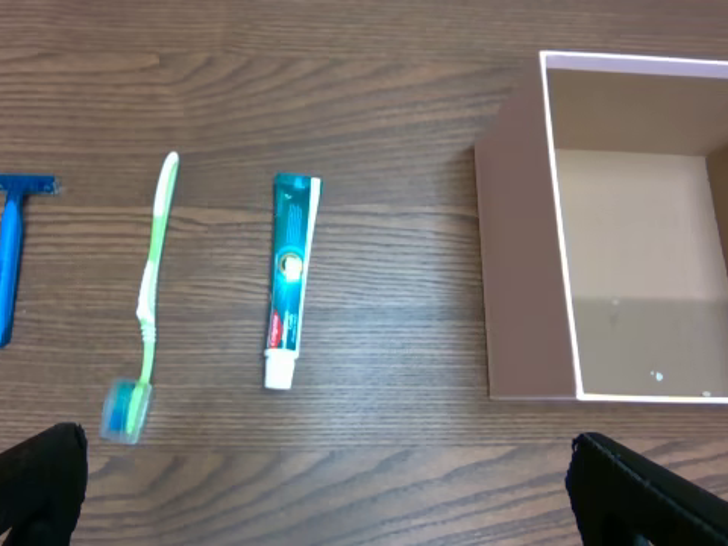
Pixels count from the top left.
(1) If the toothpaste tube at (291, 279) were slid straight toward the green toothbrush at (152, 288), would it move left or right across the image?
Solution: left
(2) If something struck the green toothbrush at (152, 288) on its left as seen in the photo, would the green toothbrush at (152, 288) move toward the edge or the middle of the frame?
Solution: the middle
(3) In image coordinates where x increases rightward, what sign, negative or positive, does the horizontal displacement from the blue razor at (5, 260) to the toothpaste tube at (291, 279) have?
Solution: positive
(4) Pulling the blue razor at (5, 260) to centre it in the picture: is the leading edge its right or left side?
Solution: right
